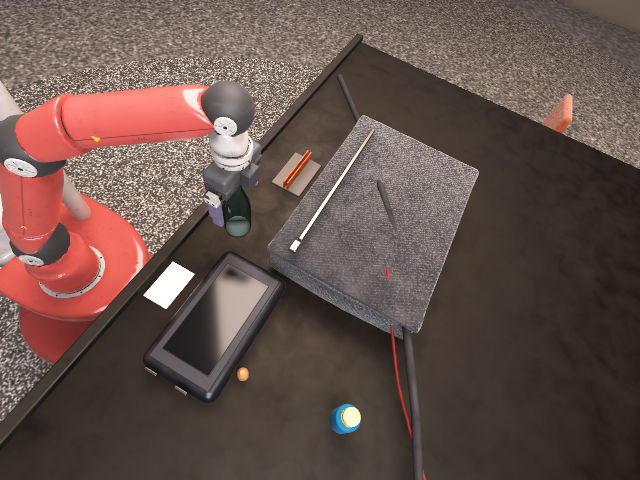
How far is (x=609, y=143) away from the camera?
2400 mm

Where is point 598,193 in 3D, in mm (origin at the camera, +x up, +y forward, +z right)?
(133, 1030, 794)

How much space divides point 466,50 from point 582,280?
2.420m

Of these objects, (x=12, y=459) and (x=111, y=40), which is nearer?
(x=12, y=459)

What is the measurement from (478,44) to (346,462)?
308.8cm

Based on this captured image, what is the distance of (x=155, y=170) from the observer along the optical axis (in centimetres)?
175.8

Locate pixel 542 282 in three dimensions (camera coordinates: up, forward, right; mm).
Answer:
(-100, 850, 524)

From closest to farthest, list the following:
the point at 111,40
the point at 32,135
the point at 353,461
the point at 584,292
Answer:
the point at 32,135 < the point at 353,461 < the point at 584,292 < the point at 111,40

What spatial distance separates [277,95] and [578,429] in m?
2.045

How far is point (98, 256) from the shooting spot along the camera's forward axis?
41.36 inches

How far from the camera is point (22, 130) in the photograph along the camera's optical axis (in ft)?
1.760

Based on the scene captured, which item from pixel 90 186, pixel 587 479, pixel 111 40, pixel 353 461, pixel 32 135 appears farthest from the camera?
pixel 111 40

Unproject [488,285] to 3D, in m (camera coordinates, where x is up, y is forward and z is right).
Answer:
(-0.104, 0.824, 0.384)

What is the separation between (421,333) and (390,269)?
0.535ft

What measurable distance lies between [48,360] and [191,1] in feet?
7.959

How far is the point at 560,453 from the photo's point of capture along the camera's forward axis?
26.30 inches

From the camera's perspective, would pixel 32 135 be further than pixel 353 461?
No

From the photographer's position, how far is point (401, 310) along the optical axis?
653 millimetres

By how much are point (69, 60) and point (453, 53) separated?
249.9 cm

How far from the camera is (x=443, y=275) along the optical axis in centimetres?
81.9

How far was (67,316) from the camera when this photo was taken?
38.25 inches

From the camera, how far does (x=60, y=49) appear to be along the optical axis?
81.50 inches

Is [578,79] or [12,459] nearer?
[12,459]
